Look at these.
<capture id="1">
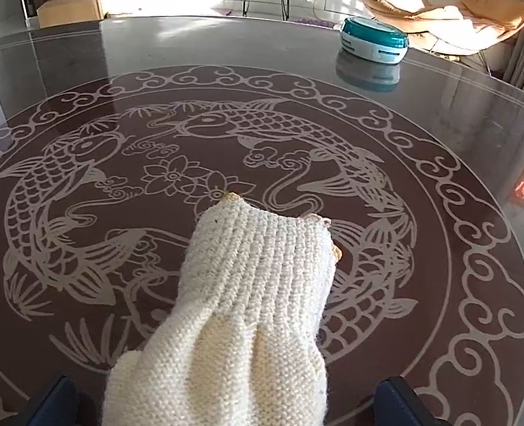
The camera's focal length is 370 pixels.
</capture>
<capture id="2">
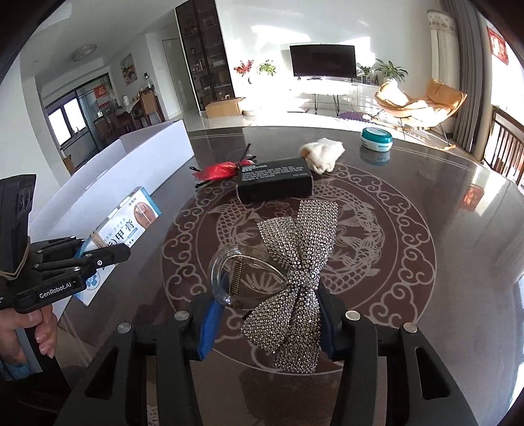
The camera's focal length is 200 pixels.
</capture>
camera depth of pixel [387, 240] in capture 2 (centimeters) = 20.4
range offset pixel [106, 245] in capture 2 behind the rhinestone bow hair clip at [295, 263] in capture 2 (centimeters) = 4.8
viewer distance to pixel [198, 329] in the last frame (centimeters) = 7.1
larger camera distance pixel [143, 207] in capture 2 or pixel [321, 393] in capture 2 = pixel [143, 207] in capture 2
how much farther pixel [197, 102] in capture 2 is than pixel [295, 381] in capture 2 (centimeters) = 285.2
